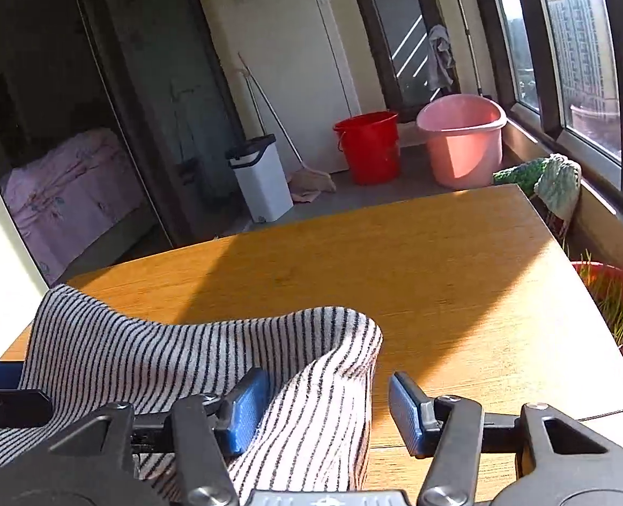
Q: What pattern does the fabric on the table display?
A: Dark and light stripes.
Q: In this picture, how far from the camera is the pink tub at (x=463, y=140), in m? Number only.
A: 1.56
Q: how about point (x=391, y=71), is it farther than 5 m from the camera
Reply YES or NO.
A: NO
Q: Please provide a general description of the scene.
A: A gripper with blue-padded fingers is positioned over a wooden table, with a piece of fabric lying on the left side. Beyond the table, buckets, a bin and cleaning tools stand on the floor of a sunlit area beside large windows. A bed with pinkish bedding is visible behind a dark-framed glass panel on the left.
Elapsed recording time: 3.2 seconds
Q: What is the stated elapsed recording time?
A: The stated elapsed recording time is 3.2 seconds.
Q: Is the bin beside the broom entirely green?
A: No, it is white with a black top.
